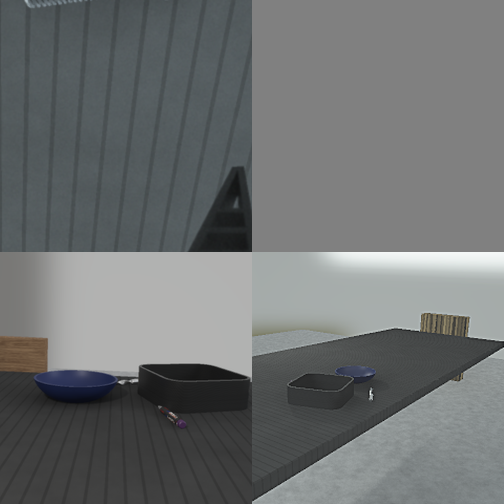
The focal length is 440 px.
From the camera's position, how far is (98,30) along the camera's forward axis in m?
0.24

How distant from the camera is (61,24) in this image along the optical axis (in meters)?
0.24

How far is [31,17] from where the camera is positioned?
0.782 ft

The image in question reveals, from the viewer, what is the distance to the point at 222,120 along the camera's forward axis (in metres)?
0.26
